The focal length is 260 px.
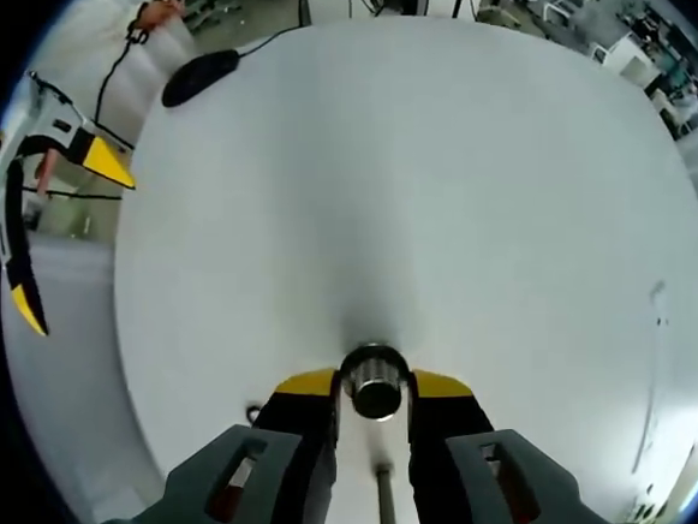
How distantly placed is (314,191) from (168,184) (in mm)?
151

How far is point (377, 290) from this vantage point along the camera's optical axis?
0.513ft

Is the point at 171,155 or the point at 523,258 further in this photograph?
the point at 171,155

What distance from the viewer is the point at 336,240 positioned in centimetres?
16.5

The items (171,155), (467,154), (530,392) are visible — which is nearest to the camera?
(530,392)

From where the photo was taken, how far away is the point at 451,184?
0.546 feet

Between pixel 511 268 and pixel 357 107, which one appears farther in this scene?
pixel 357 107

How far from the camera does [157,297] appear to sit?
0.17m

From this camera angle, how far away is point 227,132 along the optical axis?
0.637 ft

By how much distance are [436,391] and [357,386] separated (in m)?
0.03

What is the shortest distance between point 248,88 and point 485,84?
24.5 centimetres

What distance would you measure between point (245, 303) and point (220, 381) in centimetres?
6.3

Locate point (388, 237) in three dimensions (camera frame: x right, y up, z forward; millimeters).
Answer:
(25, 16, 162)

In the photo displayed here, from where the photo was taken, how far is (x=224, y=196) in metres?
0.18

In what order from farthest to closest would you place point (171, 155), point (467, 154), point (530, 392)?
point (171, 155)
point (467, 154)
point (530, 392)

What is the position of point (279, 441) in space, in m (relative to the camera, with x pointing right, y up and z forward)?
(-0.020, -0.048, 0.055)

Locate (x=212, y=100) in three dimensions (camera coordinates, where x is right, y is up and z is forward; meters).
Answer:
(-0.153, 0.176, 0.209)

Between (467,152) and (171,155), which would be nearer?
(467,152)

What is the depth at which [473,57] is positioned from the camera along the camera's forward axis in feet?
0.65

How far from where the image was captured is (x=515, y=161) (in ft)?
0.55

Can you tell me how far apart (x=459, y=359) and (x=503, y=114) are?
0.22 meters

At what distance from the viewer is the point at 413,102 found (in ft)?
0.60

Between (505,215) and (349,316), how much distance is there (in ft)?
0.43
